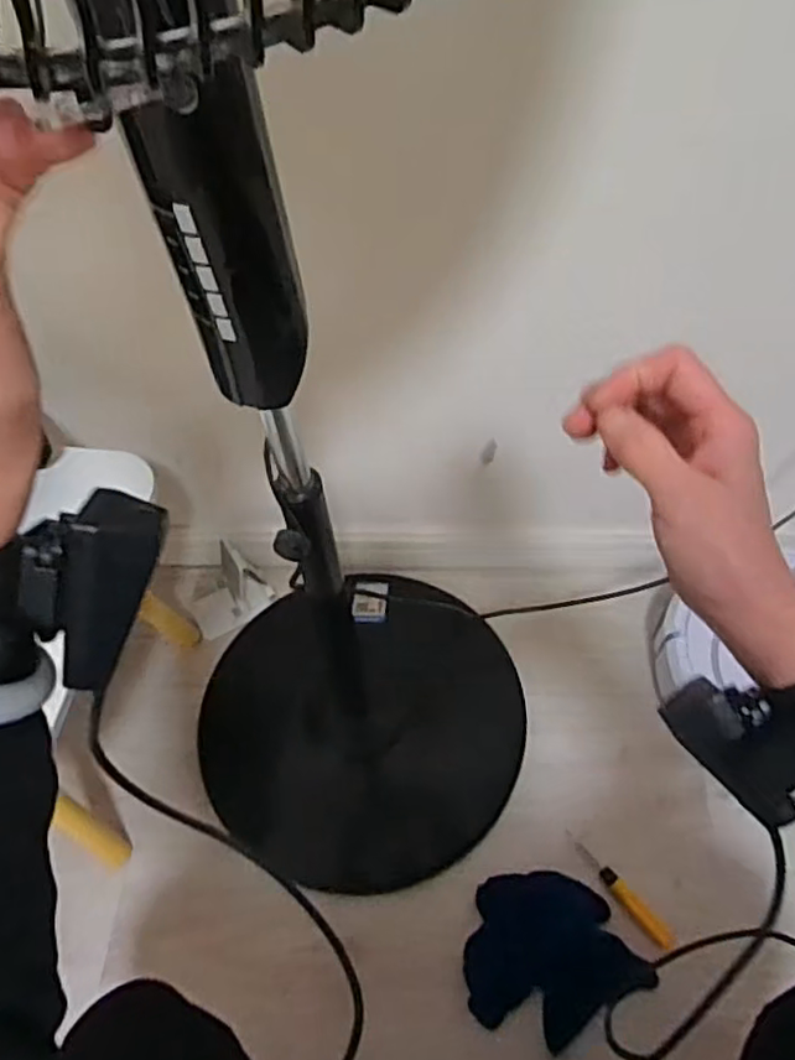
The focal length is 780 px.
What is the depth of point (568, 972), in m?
0.761
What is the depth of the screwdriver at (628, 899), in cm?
79.5
